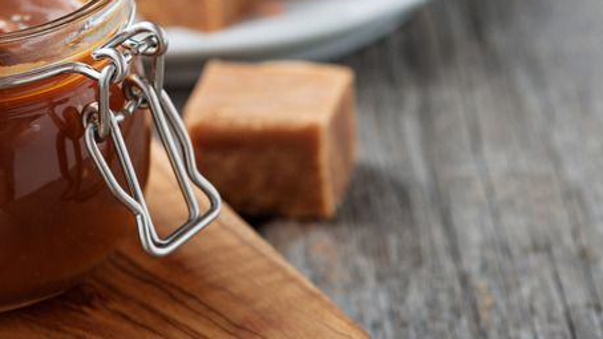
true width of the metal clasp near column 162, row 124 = 20 mm.
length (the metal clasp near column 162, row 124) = 46 mm.
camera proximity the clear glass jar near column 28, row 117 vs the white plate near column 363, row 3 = The clear glass jar.
